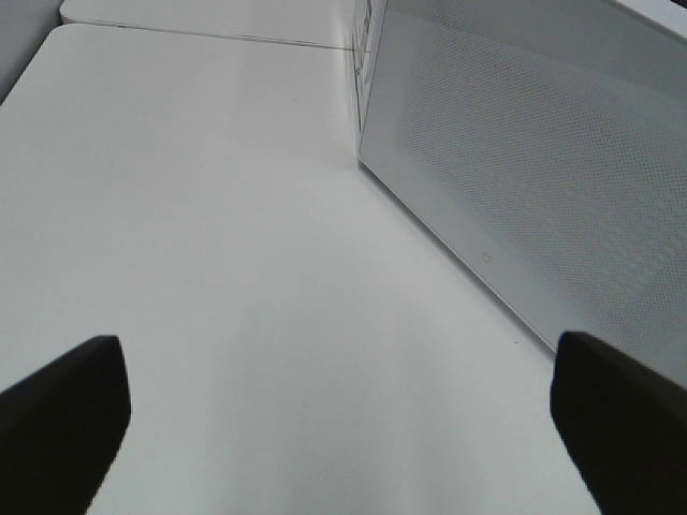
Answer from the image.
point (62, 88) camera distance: 55.5 cm.
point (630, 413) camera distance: 9.4 cm.
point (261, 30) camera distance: 67.2 cm.
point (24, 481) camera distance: 8.3 cm.
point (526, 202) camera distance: 36.0 cm.
